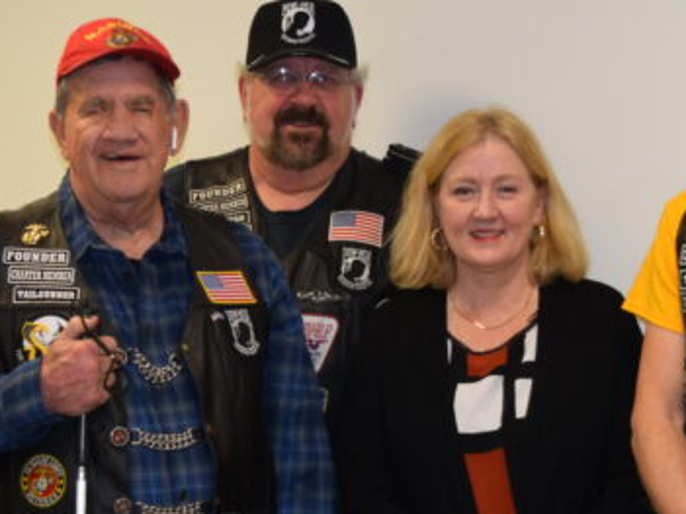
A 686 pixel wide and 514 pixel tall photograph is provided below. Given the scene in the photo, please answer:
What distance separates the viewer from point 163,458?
2.28 meters

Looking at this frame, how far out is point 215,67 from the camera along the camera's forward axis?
12.5 feet

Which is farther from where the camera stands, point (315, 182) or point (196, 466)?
point (315, 182)

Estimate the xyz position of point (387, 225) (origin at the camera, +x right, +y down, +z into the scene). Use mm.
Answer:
(82, -57, 2967)

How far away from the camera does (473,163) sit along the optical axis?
2.70m

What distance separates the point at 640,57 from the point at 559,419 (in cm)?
90

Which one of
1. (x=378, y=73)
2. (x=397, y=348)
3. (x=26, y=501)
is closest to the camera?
(x=26, y=501)

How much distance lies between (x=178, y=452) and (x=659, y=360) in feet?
2.65

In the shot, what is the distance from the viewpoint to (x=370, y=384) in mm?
2674

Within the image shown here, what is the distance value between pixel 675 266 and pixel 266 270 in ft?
2.17

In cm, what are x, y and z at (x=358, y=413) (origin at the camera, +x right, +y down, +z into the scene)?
(3, 26, 267)

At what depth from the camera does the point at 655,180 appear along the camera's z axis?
122 inches

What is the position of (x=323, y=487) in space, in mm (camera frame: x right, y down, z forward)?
(-30, 361, 2481)

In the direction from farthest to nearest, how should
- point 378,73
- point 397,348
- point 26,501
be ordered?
point 378,73 > point 397,348 > point 26,501

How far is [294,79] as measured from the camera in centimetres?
305

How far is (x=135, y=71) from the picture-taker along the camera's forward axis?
243 centimetres

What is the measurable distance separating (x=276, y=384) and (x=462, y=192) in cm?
48

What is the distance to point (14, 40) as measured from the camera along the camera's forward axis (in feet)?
14.0

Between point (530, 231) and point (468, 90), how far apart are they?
2.36 feet

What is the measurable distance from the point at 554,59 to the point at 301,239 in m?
0.67

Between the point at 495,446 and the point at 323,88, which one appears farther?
the point at 323,88

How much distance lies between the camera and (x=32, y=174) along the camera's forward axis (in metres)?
4.24
